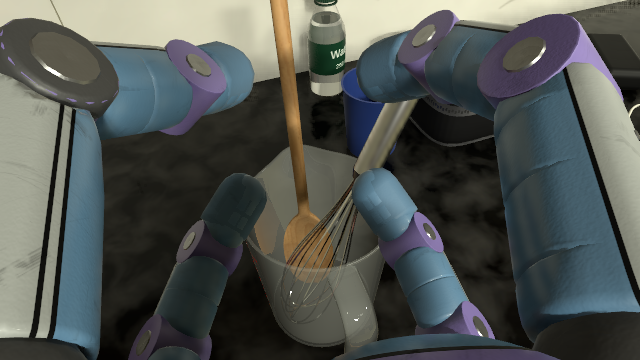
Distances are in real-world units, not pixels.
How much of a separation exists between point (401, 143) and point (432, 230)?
42.2 cm

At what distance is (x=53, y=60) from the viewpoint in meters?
0.08

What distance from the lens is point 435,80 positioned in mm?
116

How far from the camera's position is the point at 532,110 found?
77 mm

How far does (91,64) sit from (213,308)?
107 millimetres

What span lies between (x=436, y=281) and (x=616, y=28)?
2.900 feet

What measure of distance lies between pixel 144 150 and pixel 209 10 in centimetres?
21.8

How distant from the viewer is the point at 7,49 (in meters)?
0.07

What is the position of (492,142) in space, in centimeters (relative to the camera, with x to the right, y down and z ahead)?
(23.7, -5.2, 58.8)

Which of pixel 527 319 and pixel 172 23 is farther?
pixel 172 23

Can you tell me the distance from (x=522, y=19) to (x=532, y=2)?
0.03 metres

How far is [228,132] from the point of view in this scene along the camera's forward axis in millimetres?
618

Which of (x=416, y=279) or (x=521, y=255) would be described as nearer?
(x=521, y=255)

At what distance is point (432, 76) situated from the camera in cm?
11.6

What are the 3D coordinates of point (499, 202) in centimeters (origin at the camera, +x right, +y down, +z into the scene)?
(21.5, 2.7, 51.2)

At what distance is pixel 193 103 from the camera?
0.12m

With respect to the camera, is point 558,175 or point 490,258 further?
point 490,258

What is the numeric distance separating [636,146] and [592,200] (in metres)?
0.02

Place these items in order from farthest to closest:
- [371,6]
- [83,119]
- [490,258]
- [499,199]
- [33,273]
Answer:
[371,6], [499,199], [490,258], [83,119], [33,273]

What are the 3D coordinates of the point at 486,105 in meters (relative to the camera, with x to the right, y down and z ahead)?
(0.038, -0.017, 0.099)

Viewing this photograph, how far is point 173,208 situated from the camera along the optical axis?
0.52 meters

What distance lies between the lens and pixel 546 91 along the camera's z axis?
0.253 feet

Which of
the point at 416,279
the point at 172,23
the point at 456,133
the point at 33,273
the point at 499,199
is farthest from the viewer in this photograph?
the point at 172,23
